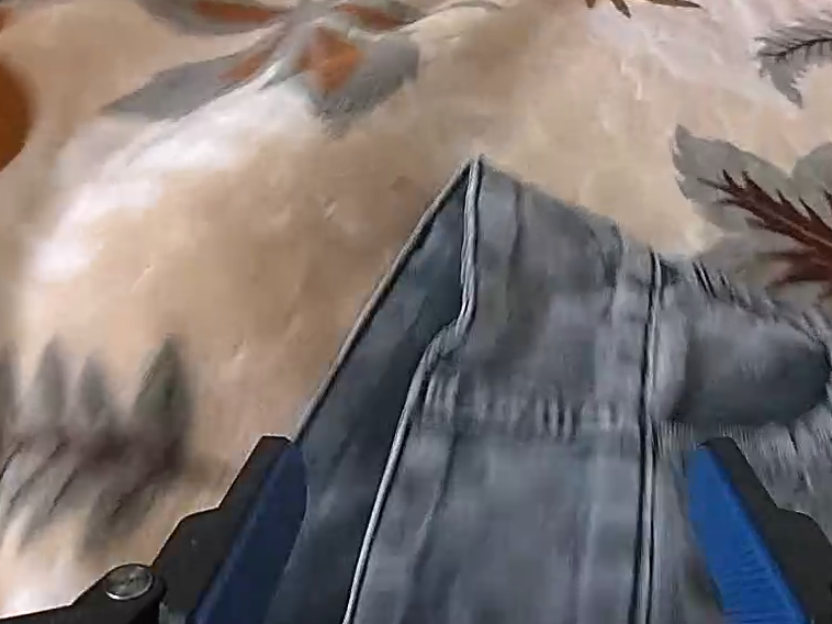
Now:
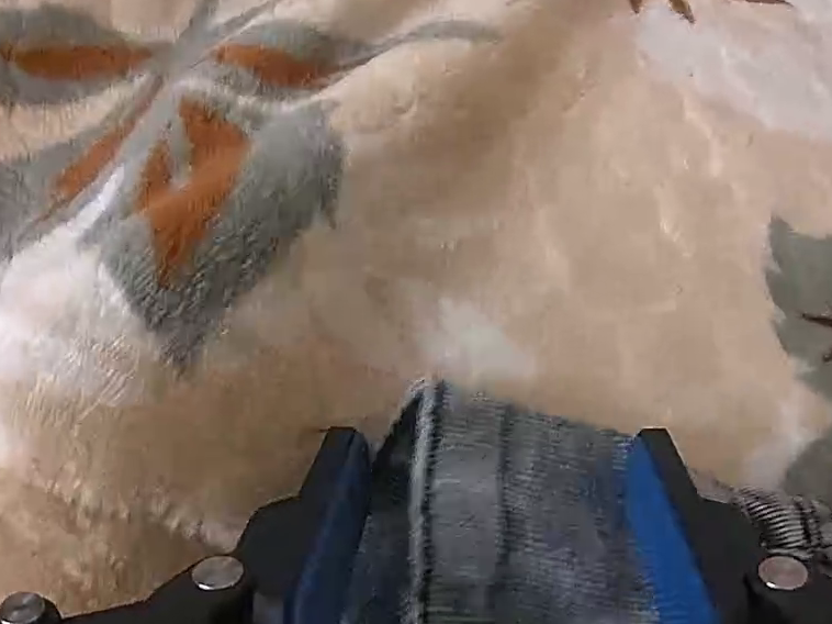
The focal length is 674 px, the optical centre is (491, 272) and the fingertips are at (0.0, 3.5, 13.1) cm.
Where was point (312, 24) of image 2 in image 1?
out of view
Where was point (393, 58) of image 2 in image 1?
[441, 14]
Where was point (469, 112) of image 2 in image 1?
[487, 47]
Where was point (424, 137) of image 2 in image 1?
[463, 54]
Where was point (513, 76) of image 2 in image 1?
[512, 33]
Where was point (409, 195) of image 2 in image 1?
[457, 84]
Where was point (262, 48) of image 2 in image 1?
[362, 6]
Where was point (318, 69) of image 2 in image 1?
[395, 21]
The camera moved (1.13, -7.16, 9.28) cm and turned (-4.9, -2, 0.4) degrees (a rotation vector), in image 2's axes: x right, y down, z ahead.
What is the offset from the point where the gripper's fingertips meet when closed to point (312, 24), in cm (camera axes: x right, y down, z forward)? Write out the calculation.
In image 1: out of view, so can't triangulate
Depth by eye ≈ 15.1 cm
Right of the camera ≈ -4.3 cm
Down from the camera ≈ -6.0 cm
Offset = (right, down, depth) − fingertips = (-4.3, -6.0, 15.1) − (0.0, 3.5, 13.1) = (-4.3, -9.5, 2.0) cm
Would closing now pinch that exact spot? no
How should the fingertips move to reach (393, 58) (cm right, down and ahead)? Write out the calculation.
In image 1: (441, 14)
Lens distortion: too large to triangulate
Depth by eye ≈ 14.6 cm
Right of the camera ≈ -2.2 cm
Down from the camera ≈ -4.8 cm
Offset = (right, down, depth) − fingertips = (-2.2, -4.8, 14.6) − (0.0, 3.5, 13.1) = (-2.2, -8.3, 1.5) cm
Would closing now pinch that exact spot? no
